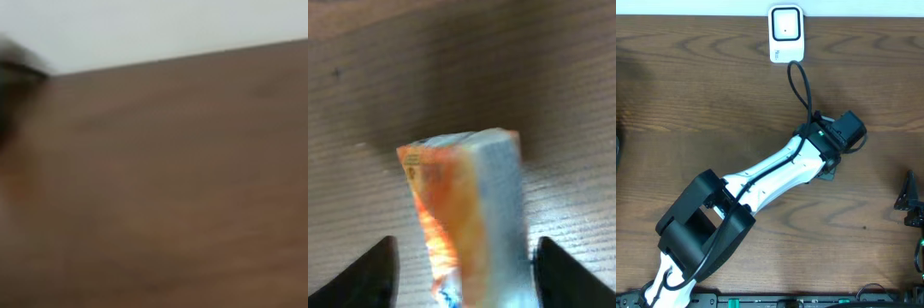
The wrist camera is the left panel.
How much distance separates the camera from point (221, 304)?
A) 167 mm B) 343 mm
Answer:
B
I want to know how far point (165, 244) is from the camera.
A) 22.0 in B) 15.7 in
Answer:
B
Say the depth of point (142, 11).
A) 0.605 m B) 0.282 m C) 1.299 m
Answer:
A
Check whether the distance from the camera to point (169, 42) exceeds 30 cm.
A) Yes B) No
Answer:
A
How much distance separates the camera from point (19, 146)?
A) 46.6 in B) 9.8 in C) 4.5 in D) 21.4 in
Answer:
D
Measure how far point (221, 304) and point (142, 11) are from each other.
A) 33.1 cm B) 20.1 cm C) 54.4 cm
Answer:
A
